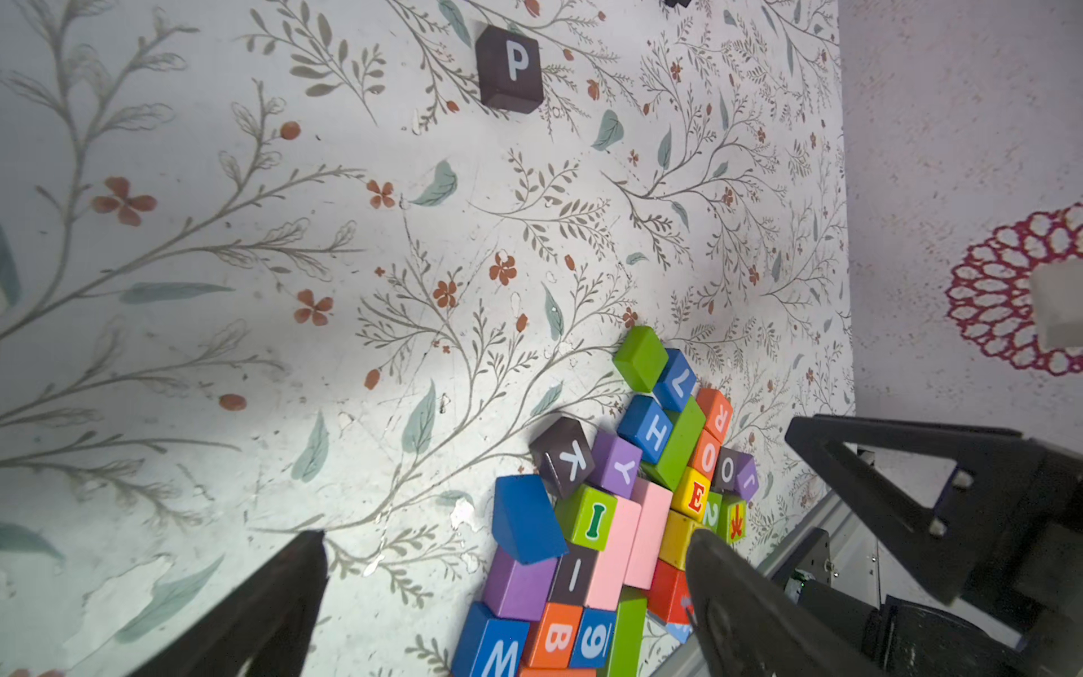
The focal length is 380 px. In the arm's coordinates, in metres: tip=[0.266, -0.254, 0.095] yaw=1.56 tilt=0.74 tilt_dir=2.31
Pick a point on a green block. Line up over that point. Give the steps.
Green block: pixel (641, 358)
Going straight down, the gripper lands at: (406, 452)
Error right in the picture ≈ 0.148 m
Error up in the picture ≈ 0.038 m
Picture right, in the arm's axes = (cos(yaw), sin(yaw)) = (cos(1.56), sin(1.56)) = (0.011, 1.000)
Picture up, in the arm's axes = (-sin(yaw), cos(yaw)) = (-1.000, 0.011)
Move = error right * picture right + error up * picture up = 0.148 * (0.011, 1.000) + 0.038 * (-1.000, 0.011) = (-0.036, 0.148) m
New position = tip + move = (0.266, -0.254) + (-0.036, 0.148) = (0.230, -0.106) m
Length of the move = sqrt((-0.036)^2 + 0.148^2) = 0.152 m
Lined up before the move (within 0.02 m)? 0.152 >= 0.02, so no
